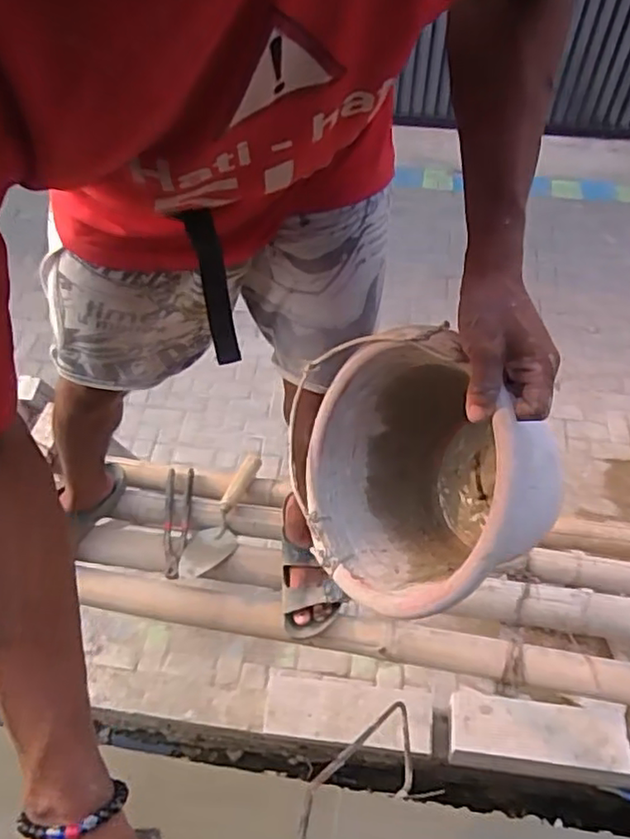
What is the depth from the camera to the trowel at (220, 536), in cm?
116.7
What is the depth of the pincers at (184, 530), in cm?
116.3
